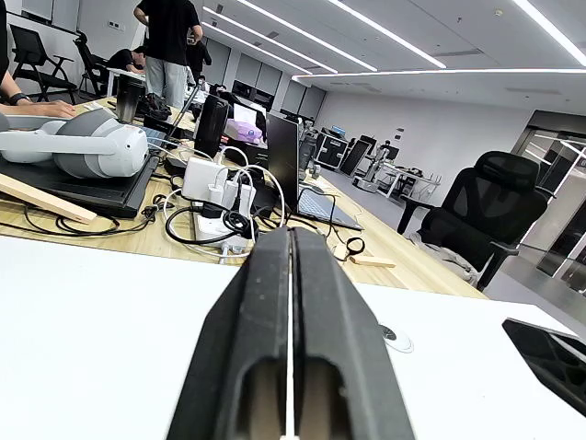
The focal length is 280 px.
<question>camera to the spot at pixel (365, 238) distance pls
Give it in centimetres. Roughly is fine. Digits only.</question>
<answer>81</answer>
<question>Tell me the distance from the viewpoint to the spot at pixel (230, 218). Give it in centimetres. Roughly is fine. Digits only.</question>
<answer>47</answer>
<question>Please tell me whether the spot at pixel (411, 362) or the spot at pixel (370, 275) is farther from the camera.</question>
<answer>spot at pixel (370, 275)</answer>
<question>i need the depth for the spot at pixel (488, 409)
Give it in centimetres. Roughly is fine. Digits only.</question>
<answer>33</answer>
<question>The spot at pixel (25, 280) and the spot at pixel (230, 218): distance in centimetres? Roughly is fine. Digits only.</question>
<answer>26</answer>
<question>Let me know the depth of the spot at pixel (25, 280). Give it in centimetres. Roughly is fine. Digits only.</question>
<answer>26</answer>
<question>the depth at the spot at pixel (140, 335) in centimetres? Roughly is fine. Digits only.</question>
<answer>25</answer>
